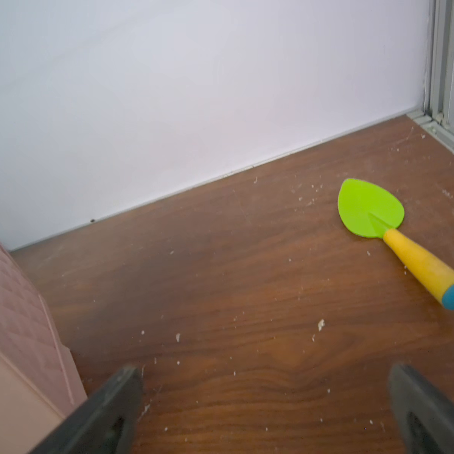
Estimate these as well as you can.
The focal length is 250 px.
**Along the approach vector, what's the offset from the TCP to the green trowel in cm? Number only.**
19.5

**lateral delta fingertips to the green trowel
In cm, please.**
15.8 right

